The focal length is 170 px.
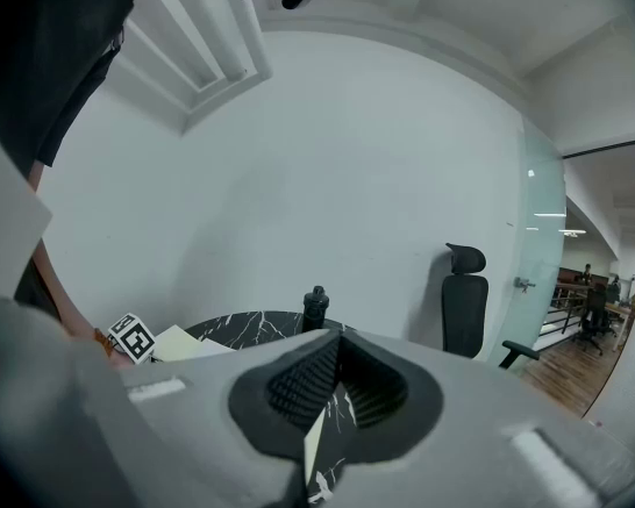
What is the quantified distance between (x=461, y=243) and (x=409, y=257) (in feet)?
1.305

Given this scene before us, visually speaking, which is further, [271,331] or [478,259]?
[478,259]

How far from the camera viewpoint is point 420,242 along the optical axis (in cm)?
93.8

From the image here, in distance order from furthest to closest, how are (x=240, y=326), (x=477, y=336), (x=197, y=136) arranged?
1. (x=197, y=136)
2. (x=477, y=336)
3. (x=240, y=326)

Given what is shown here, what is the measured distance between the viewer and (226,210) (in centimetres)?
95.0

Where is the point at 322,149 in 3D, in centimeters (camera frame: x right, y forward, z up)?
(2.0, 88.5, 58.2)

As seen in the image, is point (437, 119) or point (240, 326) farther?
point (437, 119)

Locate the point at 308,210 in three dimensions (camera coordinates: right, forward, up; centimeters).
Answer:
(-4.9, 93.7, 23.3)

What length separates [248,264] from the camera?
988mm

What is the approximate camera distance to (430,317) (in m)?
1.002

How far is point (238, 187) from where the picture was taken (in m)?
0.930

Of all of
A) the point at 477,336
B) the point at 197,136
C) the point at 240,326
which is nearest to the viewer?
the point at 240,326

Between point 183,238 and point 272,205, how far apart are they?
2.062 ft

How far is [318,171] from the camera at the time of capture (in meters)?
0.904

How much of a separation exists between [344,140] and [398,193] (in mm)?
435

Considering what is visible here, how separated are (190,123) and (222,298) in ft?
3.827

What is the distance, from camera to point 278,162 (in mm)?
903

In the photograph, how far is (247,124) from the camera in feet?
2.872

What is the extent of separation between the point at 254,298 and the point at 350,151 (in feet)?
3.321

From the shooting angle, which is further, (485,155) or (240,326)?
(485,155)

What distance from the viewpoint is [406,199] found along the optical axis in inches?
35.70

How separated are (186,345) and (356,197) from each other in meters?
0.981

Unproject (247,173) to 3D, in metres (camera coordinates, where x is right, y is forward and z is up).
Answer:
(-0.407, 0.918, 0.449)
